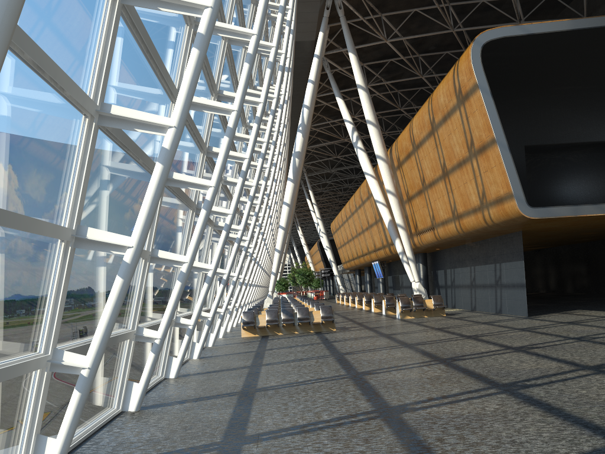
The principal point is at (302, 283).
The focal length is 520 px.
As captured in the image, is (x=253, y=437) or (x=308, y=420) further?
(x=308, y=420)

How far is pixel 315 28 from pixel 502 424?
24252mm

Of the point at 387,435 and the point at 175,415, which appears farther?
the point at 175,415

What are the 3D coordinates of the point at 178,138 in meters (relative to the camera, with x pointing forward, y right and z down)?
(4.66, -1.11, -1.30)

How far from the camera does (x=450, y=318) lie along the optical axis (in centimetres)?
1969

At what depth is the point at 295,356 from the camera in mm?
11860

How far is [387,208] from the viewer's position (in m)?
27.7

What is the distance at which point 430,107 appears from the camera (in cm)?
1844

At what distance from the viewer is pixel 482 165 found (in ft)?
52.0

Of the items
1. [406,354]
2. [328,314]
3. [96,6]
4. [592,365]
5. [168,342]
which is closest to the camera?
[96,6]

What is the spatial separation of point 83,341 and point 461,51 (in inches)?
1503

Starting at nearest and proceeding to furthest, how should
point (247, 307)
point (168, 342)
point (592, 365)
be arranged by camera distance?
1. point (592, 365)
2. point (168, 342)
3. point (247, 307)

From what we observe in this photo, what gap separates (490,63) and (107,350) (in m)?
15.2

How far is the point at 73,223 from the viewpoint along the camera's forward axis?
182 inches

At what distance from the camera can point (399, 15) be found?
102 ft

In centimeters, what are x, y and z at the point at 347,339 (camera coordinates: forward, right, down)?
(1479, 128, 159)

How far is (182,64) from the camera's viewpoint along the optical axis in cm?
735

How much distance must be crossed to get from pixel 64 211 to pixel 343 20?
73.0 feet

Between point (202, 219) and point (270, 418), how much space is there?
2.90 metres

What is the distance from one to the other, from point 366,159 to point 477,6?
11.6 meters

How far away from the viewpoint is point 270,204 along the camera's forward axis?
2085 cm

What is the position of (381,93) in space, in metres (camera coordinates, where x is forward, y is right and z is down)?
(43.22, 6.59, -15.75)

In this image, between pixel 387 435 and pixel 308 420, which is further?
pixel 308 420
